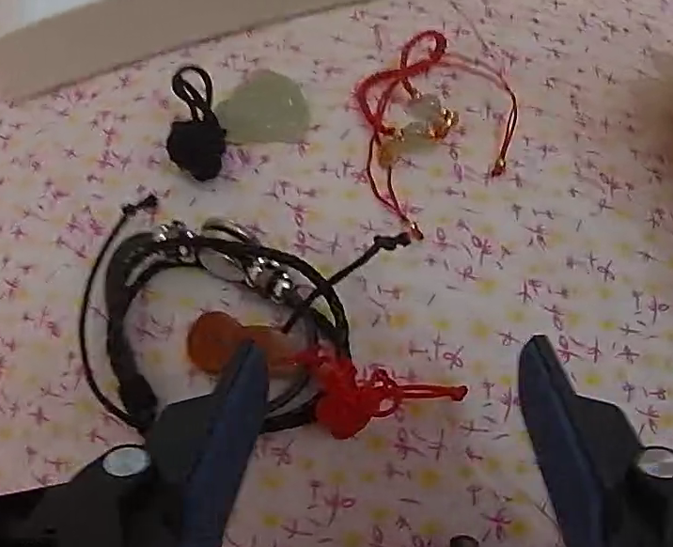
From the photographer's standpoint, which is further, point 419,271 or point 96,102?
point 96,102

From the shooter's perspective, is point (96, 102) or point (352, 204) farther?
point (96, 102)

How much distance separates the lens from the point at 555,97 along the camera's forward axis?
198 millimetres

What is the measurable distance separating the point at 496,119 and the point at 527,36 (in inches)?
2.01

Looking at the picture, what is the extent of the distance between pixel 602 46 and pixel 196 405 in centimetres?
21.0

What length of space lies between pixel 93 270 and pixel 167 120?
0.062 metres

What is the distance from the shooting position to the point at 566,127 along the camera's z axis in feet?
0.627

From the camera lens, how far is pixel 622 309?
16.0 centimetres

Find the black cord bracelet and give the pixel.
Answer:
[203, 305]

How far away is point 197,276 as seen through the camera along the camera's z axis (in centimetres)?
17.1

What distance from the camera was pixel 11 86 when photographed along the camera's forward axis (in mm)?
198

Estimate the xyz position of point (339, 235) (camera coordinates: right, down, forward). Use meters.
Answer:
(0.001, -0.011, 0.175)

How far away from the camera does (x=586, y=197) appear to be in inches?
6.98

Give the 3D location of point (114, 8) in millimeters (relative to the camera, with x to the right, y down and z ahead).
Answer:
(-83, -93, 185)

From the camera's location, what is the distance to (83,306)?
166 millimetres

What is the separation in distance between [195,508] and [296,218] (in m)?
0.113

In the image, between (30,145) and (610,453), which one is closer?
(610,453)

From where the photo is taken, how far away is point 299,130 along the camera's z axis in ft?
0.630
